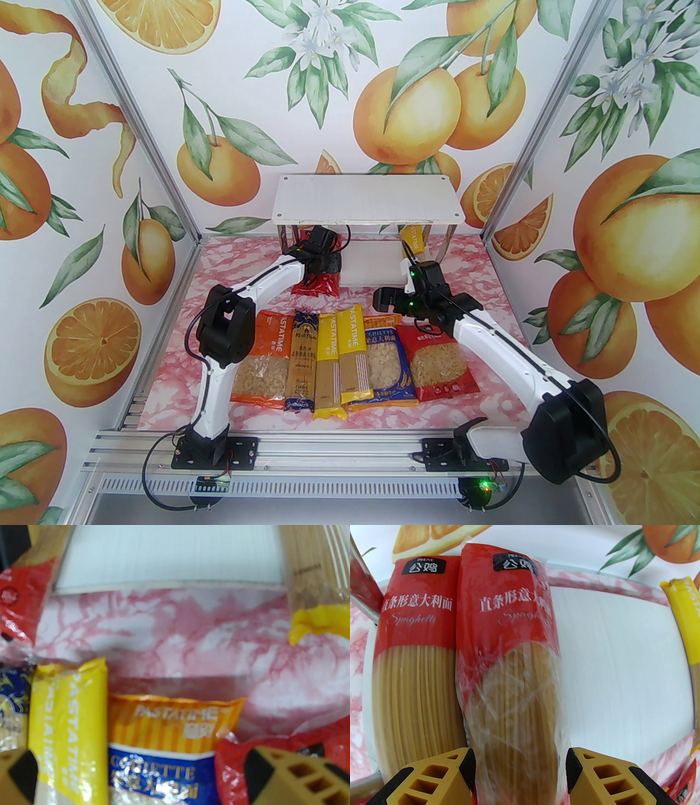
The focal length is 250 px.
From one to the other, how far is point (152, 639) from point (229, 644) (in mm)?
85

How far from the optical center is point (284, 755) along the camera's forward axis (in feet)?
0.273

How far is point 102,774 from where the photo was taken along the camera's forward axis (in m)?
0.206

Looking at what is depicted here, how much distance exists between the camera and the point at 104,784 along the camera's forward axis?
0.207m

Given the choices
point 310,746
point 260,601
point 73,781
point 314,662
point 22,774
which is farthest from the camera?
point 260,601

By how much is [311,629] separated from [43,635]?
0.326 meters

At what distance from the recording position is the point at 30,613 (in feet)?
0.674

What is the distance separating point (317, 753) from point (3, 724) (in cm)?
36.8

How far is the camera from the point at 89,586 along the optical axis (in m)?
0.221

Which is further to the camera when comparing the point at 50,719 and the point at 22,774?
the point at 50,719

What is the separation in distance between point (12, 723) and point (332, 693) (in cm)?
39.0

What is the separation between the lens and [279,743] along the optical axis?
194 mm

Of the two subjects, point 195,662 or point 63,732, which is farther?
point 195,662

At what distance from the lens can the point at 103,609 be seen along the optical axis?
28.8cm

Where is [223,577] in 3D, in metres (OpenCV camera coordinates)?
(0.043, -0.073, 0.192)

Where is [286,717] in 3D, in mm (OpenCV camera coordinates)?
(118, 55, 227)

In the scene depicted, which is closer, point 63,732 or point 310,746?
point 310,746

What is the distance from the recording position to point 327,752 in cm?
17.5

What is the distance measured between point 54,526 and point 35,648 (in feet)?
0.583

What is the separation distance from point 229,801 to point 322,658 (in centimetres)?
17.3

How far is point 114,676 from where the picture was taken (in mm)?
274

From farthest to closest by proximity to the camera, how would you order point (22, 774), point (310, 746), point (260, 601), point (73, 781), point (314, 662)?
point (260, 601) → point (314, 662) → point (73, 781) → point (310, 746) → point (22, 774)

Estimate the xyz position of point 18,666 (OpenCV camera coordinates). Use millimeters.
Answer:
(-207, 5, 274)
